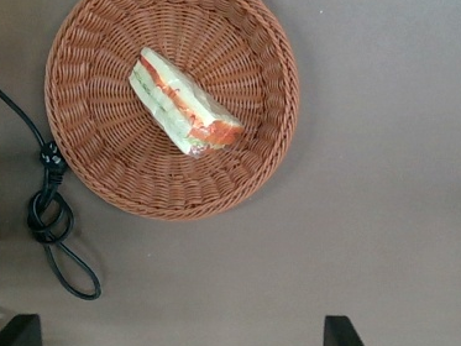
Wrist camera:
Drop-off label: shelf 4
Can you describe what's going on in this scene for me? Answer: A wedge-shaped sandwich in clear wrapping lies in a round, brown woven basket on a plain grey surface. A bundled black cable sits to the left of the basket. Two dark gripper tips show at the bottom edge of the view.
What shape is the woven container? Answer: Round
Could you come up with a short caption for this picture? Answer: Wrapped sandwich in a wicker basket
Is the sandwich at (186,103) positioned to the left or right of the gripper in this frame? Answer: Hmm, left.
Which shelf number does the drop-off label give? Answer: Shelf 4
